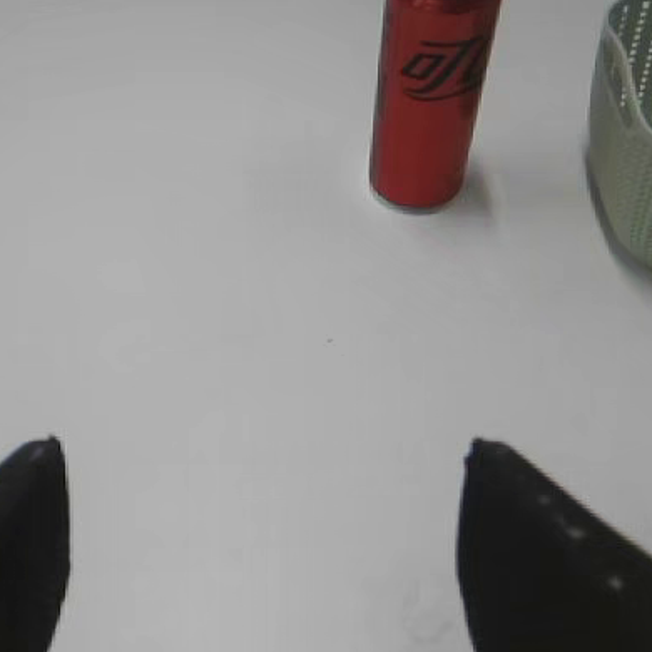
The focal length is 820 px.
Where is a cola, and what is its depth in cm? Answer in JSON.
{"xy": [435, 74], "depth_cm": 41.3}
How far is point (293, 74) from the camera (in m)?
0.569
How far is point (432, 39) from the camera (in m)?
0.399
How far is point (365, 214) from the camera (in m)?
0.478
